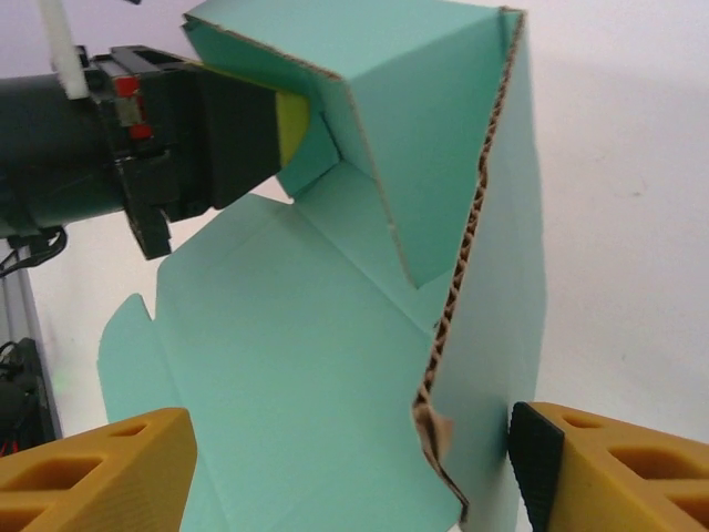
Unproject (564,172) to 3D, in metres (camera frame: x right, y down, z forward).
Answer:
(0.151, -0.068, 0.313)

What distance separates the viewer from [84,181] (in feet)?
0.49

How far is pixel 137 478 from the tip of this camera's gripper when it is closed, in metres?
0.04

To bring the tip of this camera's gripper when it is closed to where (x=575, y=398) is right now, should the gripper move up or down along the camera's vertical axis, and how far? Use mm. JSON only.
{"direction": "down", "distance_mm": 40}

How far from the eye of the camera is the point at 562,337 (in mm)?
261

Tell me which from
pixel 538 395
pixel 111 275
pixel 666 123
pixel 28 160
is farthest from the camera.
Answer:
pixel 111 275

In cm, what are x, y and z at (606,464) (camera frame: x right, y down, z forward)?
(3.8, 3.1, 6.6)

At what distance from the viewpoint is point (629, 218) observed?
0.911 feet

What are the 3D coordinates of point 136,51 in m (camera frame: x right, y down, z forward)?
(-0.088, -0.086, 0.172)

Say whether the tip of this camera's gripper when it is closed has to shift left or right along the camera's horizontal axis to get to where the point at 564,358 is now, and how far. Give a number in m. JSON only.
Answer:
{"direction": "right", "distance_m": 0.122}

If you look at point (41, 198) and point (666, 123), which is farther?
point (666, 123)

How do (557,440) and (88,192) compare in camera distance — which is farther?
(88,192)

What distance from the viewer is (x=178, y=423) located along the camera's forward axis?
0.283 feet

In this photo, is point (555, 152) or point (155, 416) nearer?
point (155, 416)

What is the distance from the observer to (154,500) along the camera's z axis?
77 millimetres

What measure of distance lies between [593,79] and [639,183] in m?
0.11

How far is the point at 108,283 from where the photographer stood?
0.49m

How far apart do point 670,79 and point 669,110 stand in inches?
1.19

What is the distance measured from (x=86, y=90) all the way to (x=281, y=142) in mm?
73

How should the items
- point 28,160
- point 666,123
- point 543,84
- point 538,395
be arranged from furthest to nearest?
1. point 543,84
2. point 666,123
3. point 538,395
4. point 28,160

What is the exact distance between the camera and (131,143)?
14.5 cm

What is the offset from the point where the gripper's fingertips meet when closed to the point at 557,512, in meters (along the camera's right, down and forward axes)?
(0.035, 0.008, -0.018)

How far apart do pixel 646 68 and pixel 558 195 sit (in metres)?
0.13

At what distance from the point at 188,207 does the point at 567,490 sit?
157 mm

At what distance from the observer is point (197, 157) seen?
0.17 m

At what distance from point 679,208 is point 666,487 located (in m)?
0.27

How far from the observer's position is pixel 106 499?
6.3cm
